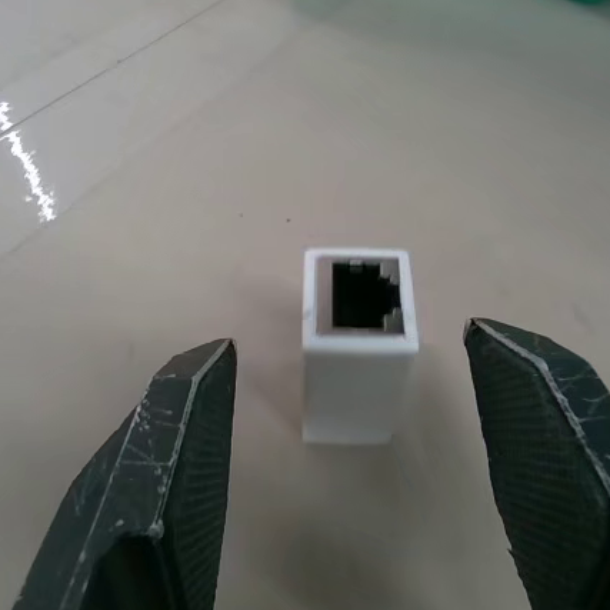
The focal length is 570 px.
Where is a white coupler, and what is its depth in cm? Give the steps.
Location: (357, 346)
Edge pixels: (303, 346), (417, 346)
Span in pixels = 417 - 303 = 114 px
Real span: about 1.6 cm
Depth = focal length * real span / span in pixels = 570 * 1.6 / 114 = 8.0 cm
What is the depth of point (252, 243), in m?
0.14
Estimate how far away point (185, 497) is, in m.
0.07
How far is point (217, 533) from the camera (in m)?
0.08
